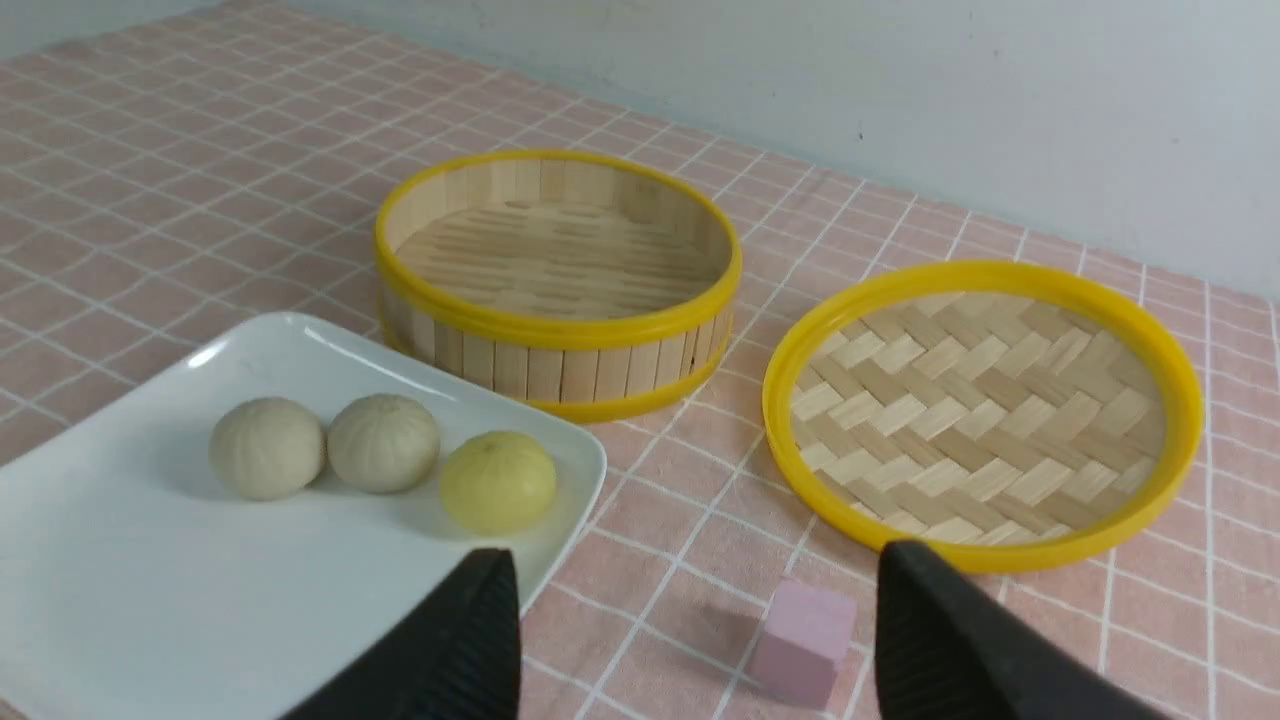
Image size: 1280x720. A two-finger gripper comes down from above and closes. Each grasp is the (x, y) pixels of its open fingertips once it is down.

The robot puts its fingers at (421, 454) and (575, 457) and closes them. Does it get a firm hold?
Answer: No

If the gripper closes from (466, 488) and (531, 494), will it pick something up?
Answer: No

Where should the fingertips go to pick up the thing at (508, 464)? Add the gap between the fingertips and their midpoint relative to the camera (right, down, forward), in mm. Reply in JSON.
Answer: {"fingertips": [[417, 490], [577, 489]], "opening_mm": 75, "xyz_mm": [-77, 54, 434]}

